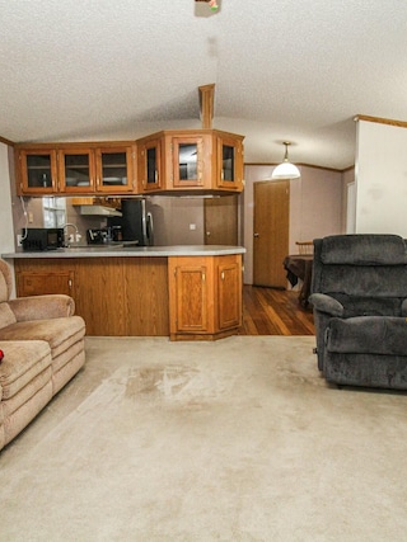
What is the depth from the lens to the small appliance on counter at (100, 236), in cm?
549.6
